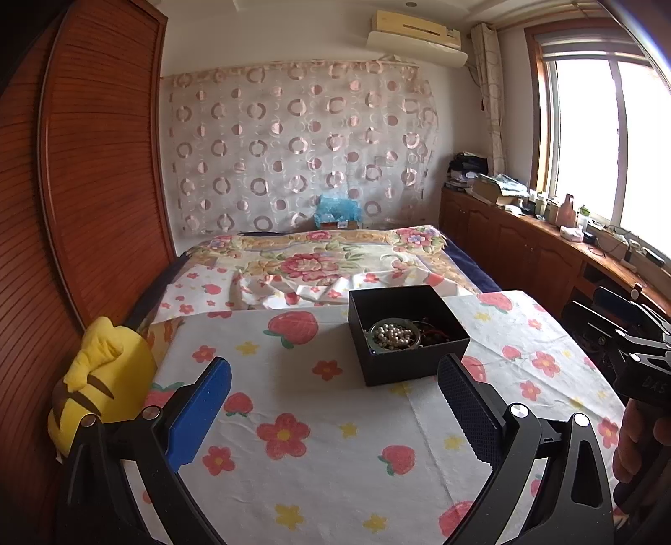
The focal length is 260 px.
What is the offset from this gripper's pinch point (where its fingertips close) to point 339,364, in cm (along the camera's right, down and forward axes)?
(0.5, 6.8, 19.0)

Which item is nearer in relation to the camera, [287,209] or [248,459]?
[248,459]

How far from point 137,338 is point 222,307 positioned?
384 millimetres

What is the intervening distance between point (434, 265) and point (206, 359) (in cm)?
112.4

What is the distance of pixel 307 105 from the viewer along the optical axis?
1661 millimetres

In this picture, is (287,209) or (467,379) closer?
(467,379)

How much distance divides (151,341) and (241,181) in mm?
1714

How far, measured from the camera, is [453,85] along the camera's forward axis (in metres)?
1.64

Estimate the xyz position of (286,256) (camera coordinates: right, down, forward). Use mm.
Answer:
(-247, -145, 1281)

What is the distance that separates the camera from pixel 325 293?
95.1 centimetres

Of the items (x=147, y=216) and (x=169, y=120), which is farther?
(x=169, y=120)

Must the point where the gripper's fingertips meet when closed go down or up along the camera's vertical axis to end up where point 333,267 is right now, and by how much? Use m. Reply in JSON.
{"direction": "up", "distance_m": 0.116}

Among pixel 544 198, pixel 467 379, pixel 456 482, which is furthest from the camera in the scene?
pixel 544 198

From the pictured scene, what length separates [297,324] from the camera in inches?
15.32

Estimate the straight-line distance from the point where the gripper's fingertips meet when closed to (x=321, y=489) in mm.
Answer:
160

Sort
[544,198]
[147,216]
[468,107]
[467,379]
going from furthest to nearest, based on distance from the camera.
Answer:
[468,107], [544,198], [147,216], [467,379]

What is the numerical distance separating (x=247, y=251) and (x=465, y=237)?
1.67 meters

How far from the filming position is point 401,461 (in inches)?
8.02

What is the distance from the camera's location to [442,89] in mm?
1661

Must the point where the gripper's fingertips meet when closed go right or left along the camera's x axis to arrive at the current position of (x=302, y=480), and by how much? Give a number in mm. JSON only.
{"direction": "left", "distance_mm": 30}

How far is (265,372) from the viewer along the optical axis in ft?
1.00

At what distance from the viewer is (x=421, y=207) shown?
2.19 metres

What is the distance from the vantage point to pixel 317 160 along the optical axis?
1.92m

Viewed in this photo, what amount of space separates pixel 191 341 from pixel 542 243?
1.65m

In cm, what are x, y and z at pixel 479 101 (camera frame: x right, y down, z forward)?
(137.5, -175.8, 170.5)

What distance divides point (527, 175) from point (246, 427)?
2.28 m

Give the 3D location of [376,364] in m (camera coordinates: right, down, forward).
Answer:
(0.044, 0.085, 0.266)
